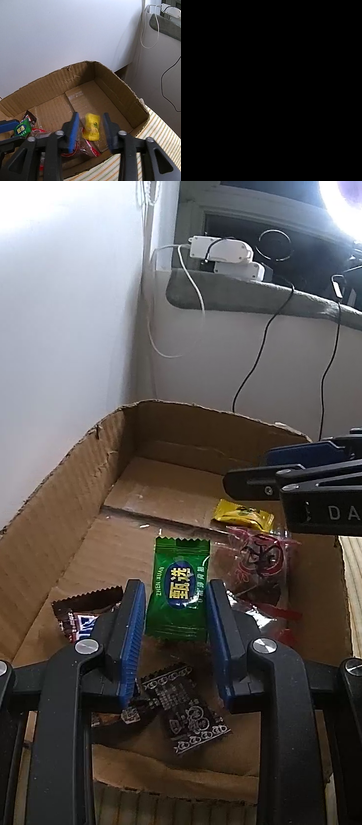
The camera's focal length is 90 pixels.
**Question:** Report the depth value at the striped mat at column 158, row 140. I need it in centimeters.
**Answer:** 13.3

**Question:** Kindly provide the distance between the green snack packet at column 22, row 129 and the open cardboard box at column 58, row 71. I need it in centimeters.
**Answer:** 12.8

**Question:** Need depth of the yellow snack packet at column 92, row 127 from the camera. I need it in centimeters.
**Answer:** 14.3

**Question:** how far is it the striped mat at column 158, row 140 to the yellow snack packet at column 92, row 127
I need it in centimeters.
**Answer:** 13.9

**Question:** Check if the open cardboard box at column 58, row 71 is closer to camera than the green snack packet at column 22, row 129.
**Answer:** no

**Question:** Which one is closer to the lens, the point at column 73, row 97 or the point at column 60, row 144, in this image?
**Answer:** point at column 60, row 144

